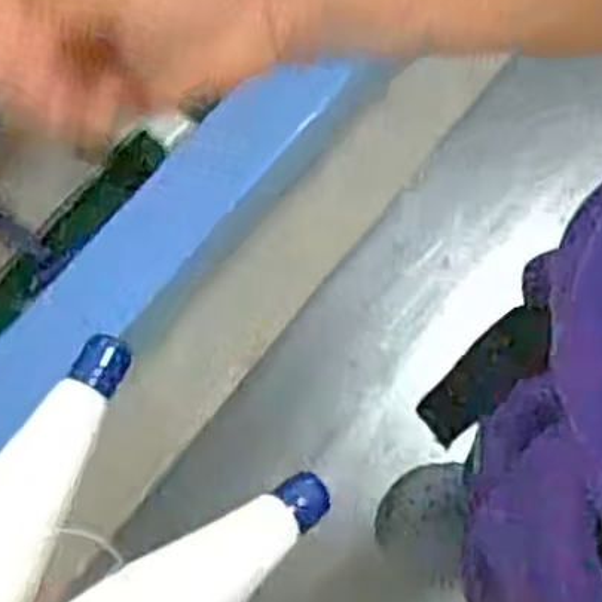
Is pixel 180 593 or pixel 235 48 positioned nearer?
pixel 180 593

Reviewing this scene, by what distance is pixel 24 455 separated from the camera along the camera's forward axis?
346 millimetres

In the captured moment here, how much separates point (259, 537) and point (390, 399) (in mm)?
1181

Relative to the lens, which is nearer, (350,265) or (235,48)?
(235,48)

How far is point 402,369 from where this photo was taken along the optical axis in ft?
4.920

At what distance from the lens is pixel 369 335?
5.095ft

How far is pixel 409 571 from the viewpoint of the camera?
1458 mm

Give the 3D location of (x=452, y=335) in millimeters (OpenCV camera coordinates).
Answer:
(212, 45, 1450)

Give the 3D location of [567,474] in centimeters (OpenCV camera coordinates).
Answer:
(11.6, 7.5, 46.0)

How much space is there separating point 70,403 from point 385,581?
3.881 feet

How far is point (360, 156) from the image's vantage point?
59.53 inches

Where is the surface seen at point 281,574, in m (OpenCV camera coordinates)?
(-0.027, 0.374, 1.478)

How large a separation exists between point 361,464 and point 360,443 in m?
0.032

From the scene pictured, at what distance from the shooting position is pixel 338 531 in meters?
1.522

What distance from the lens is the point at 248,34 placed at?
1.241 ft

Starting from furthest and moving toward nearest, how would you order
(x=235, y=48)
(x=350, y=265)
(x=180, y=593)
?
1. (x=350, y=265)
2. (x=235, y=48)
3. (x=180, y=593)

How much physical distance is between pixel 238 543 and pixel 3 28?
0.194 meters

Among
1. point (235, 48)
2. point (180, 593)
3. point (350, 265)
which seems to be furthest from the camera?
point (350, 265)

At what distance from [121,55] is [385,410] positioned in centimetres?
120.5

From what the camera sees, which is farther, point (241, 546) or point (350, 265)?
point (350, 265)

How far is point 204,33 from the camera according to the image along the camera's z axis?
0.370 metres

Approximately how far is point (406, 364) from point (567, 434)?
1036 millimetres

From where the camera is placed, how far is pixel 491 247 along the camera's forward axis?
4.590 feet
